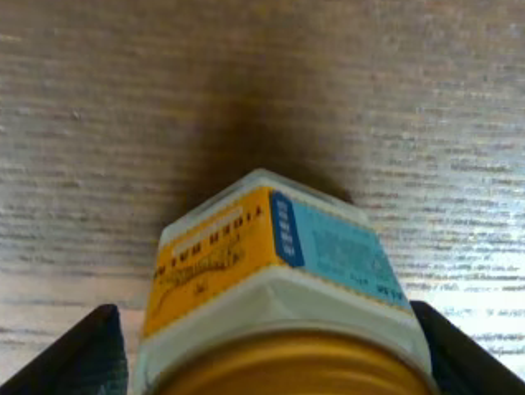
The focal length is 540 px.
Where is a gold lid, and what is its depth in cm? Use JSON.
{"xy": [286, 382], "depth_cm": 6.2}
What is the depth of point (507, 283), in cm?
11.4
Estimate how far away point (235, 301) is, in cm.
7.0
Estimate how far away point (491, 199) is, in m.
0.106
